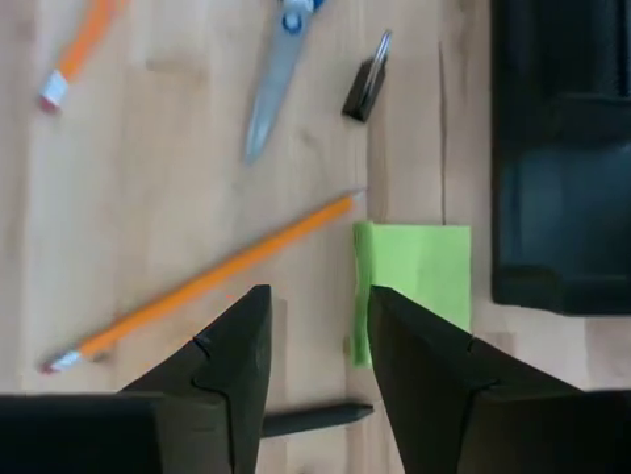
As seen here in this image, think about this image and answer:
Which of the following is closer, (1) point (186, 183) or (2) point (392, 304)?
(2) point (392, 304)

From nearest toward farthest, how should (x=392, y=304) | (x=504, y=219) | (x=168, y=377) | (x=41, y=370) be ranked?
(x=168, y=377)
(x=392, y=304)
(x=41, y=370)
(x=504, y=219)

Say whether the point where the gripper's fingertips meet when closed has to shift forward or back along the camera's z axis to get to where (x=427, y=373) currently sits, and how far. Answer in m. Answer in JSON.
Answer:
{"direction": "back", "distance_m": 0.035}

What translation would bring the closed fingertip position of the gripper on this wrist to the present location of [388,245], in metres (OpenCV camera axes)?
(0.037, -0.013, 0.130)

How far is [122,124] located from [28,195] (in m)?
0.060

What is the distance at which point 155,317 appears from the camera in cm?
21.6

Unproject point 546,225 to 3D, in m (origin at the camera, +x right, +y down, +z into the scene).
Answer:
(0.133, -0.007, 0.256)

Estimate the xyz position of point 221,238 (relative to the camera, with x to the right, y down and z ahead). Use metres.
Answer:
(-0.050, 0.001, 0.224)

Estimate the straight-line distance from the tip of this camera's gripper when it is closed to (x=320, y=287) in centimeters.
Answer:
12.3

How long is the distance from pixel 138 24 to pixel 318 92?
10.4cm

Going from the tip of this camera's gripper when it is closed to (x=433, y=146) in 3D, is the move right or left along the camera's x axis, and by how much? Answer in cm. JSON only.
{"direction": "right", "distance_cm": 6.3}

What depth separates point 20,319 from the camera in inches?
8.03

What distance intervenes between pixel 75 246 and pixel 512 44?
0.854ft

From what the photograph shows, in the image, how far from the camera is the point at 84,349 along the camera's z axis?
20.7 centimetres

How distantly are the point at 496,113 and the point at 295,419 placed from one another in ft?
0.673

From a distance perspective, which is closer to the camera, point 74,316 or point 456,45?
point 74,316

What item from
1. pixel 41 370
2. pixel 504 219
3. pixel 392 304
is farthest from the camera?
pixel 504 219

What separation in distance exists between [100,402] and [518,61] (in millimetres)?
278

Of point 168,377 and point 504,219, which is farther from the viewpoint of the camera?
point 504,219

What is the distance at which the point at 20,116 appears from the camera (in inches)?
8.22

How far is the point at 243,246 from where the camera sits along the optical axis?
8.91 inches

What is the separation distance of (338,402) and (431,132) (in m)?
0.159

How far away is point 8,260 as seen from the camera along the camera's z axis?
0.204 m

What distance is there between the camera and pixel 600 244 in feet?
0.858

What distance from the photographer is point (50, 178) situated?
0.210 m

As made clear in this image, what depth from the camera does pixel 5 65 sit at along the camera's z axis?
0.209m

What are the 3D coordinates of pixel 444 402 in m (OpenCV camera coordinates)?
(0.021, 0.026, 0.070)
